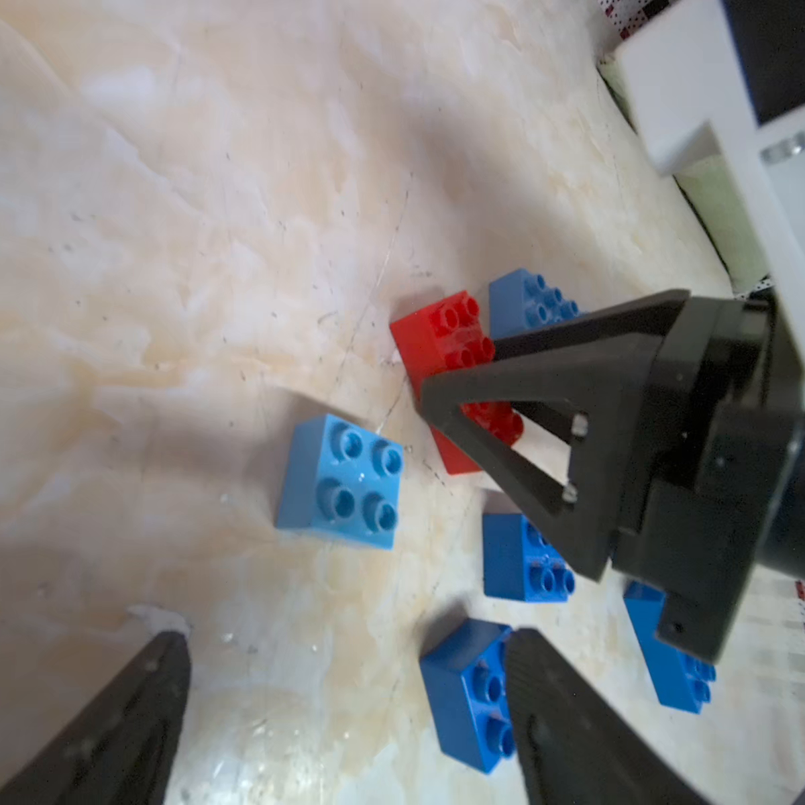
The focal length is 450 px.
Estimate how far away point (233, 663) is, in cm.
12.1
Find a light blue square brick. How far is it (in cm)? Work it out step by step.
Location: (343, 479)
Endpoints: (285, 468), (399, 490)
Apparent size = sqrt((399 - 285)^2 + (490 - 468)^2) = 116 px
Real size: about 3.6 cm
Distance from the camera = focal length * real size / apparent size = 450 * 3.6 / 116 = 14.0 cm
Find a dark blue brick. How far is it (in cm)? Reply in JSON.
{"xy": [460, 689], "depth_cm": 14.8}
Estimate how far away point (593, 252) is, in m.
0.33
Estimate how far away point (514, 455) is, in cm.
15.8
